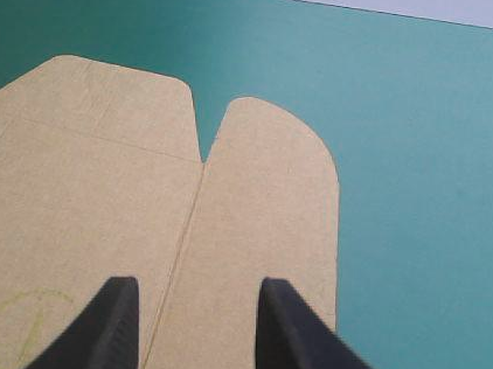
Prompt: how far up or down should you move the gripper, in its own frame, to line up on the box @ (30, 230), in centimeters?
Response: down 7.1

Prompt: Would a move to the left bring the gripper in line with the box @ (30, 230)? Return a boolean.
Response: True

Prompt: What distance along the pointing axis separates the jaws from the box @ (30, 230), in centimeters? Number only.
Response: 18.0

